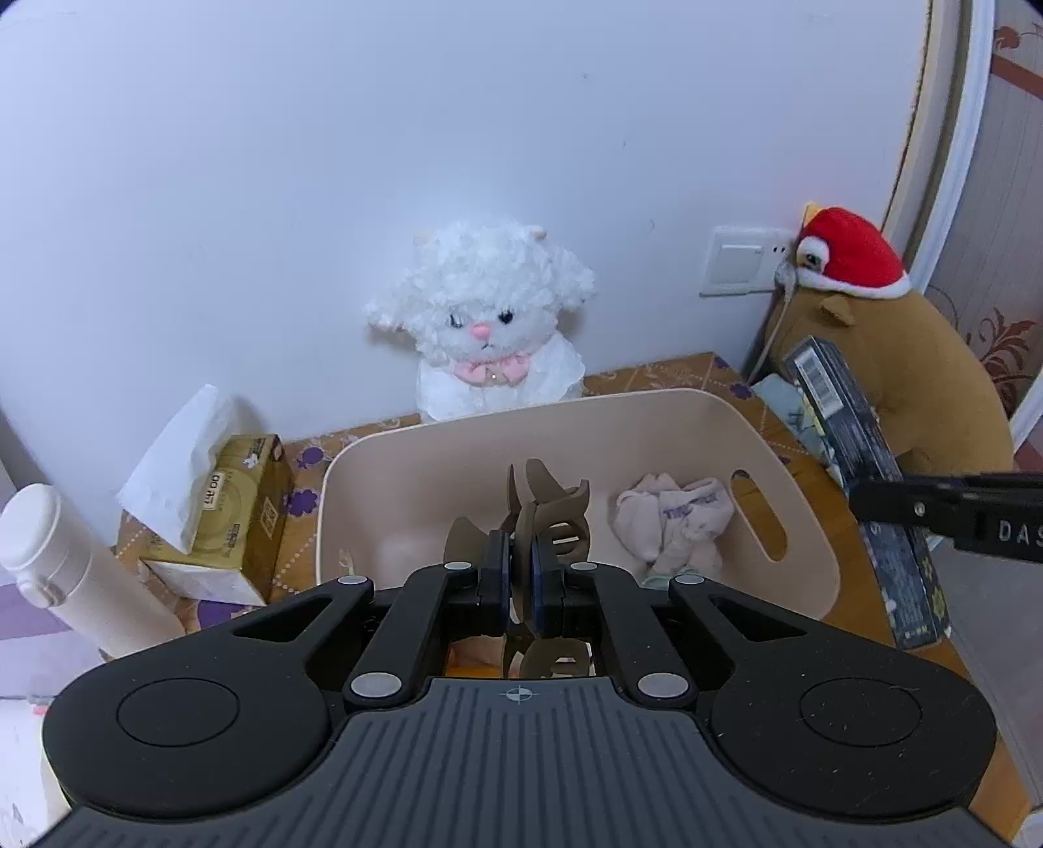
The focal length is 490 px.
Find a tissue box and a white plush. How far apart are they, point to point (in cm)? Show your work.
Tissue box: at (229, 566), depth ≈ 28.5 cm
White plush: at (483, 293), depth ≈ 31.3 cm
Offset in the image plane ≈ 25.6 cm
Depth offset = 31.3 - 28.5 = 2.8 cm
Total distance = sqrt(offset in the image plane^2 + depth offset^2) = sqrt(25.6^2 + 2.8^2) = 25.8 cm
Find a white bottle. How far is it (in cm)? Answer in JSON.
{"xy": [124, 614], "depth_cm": 22.4}
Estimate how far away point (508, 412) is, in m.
0.325
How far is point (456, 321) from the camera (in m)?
0.326
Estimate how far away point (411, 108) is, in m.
0.288
